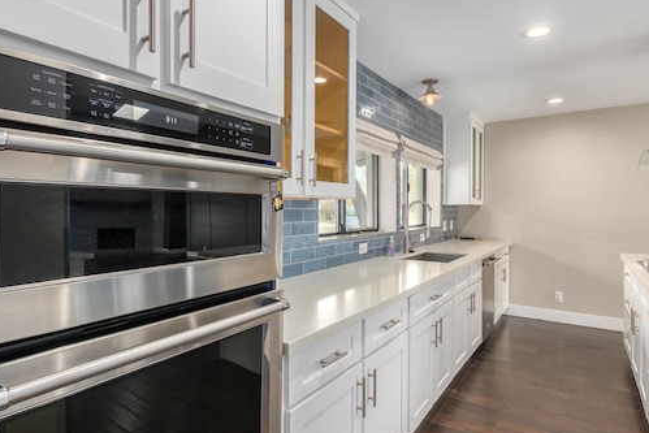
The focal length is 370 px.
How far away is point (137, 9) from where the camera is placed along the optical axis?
767 mm

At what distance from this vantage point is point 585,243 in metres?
4.33

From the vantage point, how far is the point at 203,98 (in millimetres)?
921

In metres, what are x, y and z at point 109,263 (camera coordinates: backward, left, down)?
(-0.71, 0.40, 0.09)

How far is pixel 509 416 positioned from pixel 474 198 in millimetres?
2668

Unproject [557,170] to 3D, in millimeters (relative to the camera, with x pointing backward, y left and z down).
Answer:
(-4471, -2796, -553)

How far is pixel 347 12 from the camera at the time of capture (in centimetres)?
203

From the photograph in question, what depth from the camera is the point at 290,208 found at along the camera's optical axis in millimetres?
2161

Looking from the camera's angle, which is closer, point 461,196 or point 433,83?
point 433,83

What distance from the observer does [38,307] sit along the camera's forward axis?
594mm

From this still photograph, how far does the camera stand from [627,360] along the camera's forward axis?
3344 mm

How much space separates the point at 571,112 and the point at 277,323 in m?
4.70

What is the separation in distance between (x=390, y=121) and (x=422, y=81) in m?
0.43

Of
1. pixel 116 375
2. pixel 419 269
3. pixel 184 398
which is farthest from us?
pixel 419 269

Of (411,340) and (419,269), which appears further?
(419,269)

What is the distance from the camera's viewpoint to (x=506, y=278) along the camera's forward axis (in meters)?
4.66

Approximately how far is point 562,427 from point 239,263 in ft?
8.09

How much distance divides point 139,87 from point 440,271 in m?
2.12

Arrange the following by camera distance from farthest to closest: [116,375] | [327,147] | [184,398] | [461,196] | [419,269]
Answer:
1. [461,196]
2. [419,269]
3. [327,147]
4. [184,398]
5. [116,375]

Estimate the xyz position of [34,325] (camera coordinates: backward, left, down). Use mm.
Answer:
(-593, 454, 170)

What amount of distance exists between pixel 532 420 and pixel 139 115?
2796 millimetres

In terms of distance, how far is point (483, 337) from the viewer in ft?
11.6
